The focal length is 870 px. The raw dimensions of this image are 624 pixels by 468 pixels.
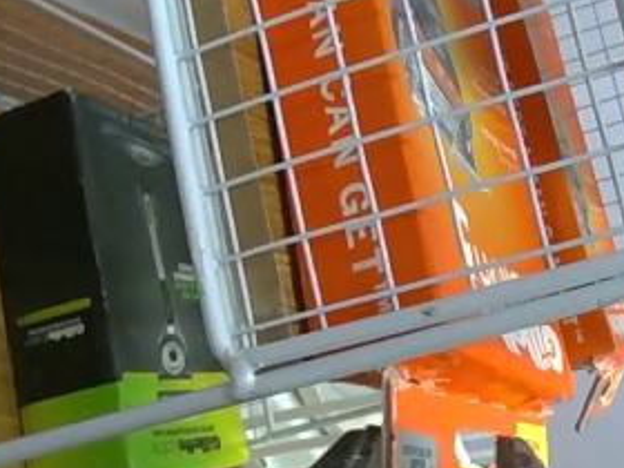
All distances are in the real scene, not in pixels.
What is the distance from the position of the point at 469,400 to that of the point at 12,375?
0.297 m

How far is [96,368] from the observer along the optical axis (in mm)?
400

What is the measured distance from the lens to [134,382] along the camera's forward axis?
1.339ft

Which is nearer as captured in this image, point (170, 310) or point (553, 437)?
point (170, 310)

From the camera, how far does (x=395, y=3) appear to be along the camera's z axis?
0.152m

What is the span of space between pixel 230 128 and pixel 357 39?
0.027m

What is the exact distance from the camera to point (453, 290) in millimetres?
138

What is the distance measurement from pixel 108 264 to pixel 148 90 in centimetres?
21.3

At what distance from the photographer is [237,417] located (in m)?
0.472

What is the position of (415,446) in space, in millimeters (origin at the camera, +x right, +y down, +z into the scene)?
(17, 36, 146)

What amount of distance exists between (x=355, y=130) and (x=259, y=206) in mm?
21

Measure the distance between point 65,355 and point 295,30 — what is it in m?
0.286

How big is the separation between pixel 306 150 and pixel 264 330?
31 millimetres

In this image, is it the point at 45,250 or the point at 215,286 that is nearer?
the point at 215,286

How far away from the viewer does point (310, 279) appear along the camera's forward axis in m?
0.147

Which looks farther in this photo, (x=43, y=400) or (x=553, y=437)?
(x=553, y=437)

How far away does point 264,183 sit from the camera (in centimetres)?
15.4

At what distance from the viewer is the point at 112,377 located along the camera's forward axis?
397mm

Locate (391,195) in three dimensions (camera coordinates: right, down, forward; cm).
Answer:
(1.3, -0.6, 14.3)

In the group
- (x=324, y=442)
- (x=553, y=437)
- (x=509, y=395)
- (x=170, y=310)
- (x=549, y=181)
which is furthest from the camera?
(x=553, y=437)

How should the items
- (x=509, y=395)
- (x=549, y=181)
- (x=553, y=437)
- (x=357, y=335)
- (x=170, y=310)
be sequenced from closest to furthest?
1. (x=357, y=335)
2. (x=509, y=395)
3. (x=549, y=181)
4. (x=170, y=310)
5. (x=553, y=437)

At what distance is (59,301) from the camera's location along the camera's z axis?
1.354 feet

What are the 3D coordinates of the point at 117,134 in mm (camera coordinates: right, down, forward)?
(-92, -47, 453)
